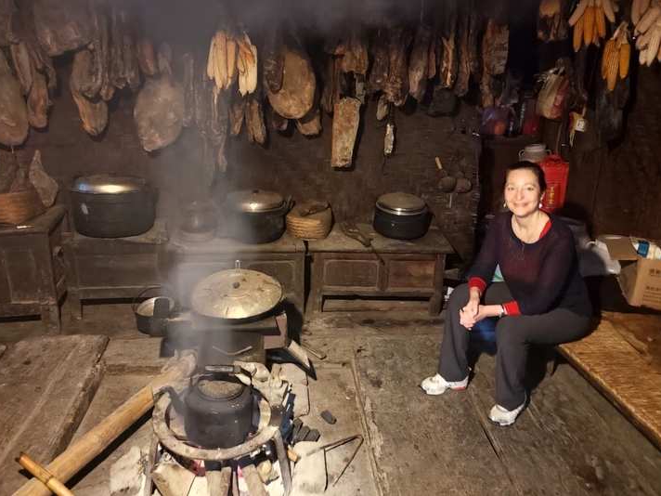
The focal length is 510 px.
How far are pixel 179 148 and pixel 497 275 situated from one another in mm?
3549

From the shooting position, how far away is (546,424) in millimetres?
3703

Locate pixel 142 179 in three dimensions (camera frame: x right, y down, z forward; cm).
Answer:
(-190, -69, 509)

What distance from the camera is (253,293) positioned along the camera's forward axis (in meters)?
3.77

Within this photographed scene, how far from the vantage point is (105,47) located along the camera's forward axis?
188 inches

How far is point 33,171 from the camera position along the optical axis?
5263 millimetres

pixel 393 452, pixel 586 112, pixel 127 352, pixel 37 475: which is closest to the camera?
pixel 37 475

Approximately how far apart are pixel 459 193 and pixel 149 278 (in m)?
3.57

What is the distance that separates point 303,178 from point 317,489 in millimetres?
3492

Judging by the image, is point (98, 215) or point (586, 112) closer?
point (98, 215)

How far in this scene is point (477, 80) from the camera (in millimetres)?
5404

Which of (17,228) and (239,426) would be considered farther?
(17,228)

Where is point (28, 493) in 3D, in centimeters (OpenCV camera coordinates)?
(-164, 133, 272)

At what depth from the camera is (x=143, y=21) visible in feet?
16.3

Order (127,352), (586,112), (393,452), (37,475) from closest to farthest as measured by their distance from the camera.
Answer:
1. (37,475)
2. (393,452)
3. (127,352)
4. (586,112)

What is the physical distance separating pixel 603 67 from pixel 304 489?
15.1ft

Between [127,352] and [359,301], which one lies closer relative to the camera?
[127,352]

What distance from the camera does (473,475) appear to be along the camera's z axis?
324 cm

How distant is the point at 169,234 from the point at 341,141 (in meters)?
2.08

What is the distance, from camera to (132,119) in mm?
5350

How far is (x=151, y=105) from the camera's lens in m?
5.19

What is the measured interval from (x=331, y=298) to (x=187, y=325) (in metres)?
2.30

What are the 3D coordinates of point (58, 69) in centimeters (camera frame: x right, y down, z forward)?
(-278, -182, 510)
